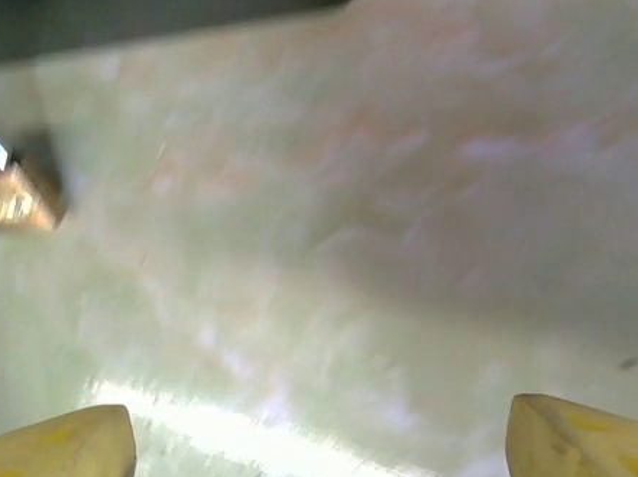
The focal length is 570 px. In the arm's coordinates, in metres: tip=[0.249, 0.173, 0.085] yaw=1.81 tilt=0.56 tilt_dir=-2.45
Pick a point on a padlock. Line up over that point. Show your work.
Padlock: at (9, 191)
Where the gripper would land: (385, 345)
Offset right in the picture ~ -0.111 m
Offset up in the picture ~ 0.049 m
Picture right, in the arm's axes = (cos(yaw), sin(yaw)) = (cos(1.81), sin(1.81)) = (-0.237, 0.972)
Picture up, in the arm's axes = (-sin(yaw), cos(yaw)) = (-0.972, -0.237)
Move = offset right * picture right + offset up * picture up = -0.111 * (-0.237, 0.972) + 0.049 * (-0.972, -0.237) = (-0.021, -0.120) m
Goal = tip + move = (0.249, 0.173) + (-0.021, -0.120) = (0.228, 0.053) m
Distance to move = sqrt((-0.021)**2 + (-0.120)**2) = 0.122 m
Already lined up (within 0.02 m)? 0.122 >= 0.02, so no
